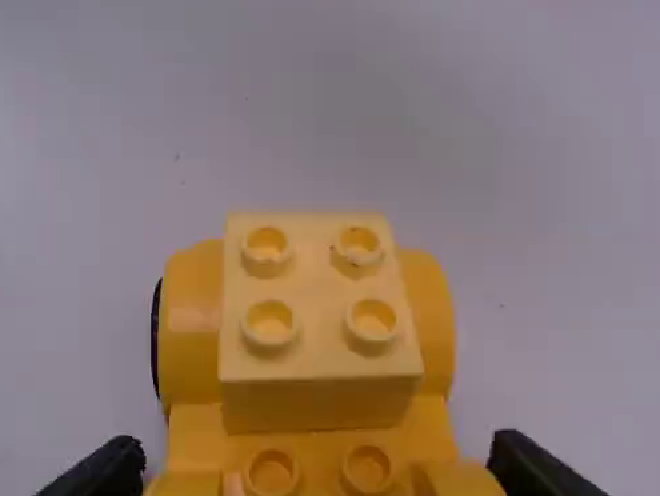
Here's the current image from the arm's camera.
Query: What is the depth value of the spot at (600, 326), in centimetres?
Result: 14.3 centimetres
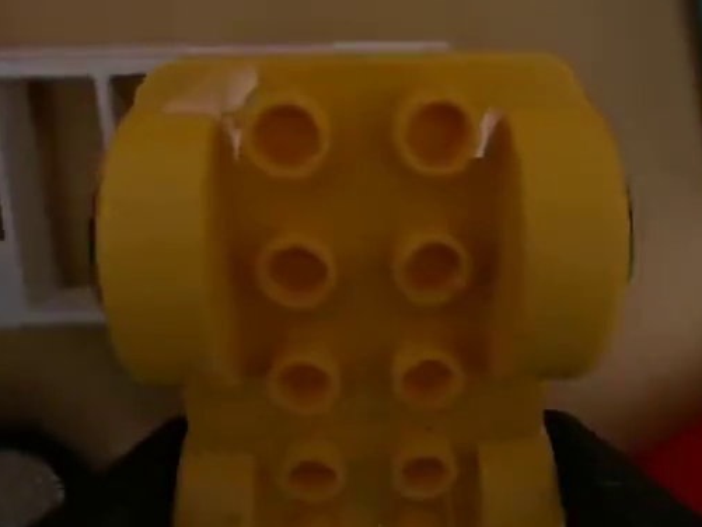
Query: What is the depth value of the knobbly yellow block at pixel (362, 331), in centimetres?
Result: 6.9 centimetres
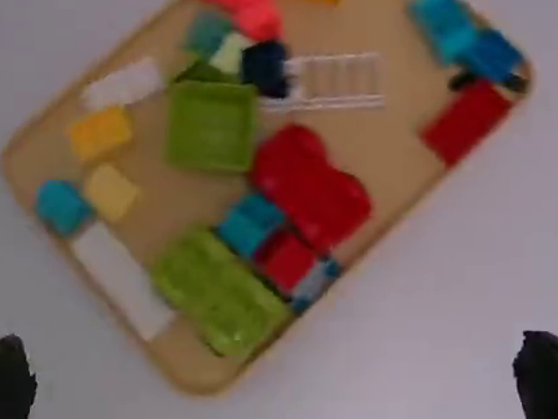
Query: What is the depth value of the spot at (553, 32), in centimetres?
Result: 41.8 centimetres
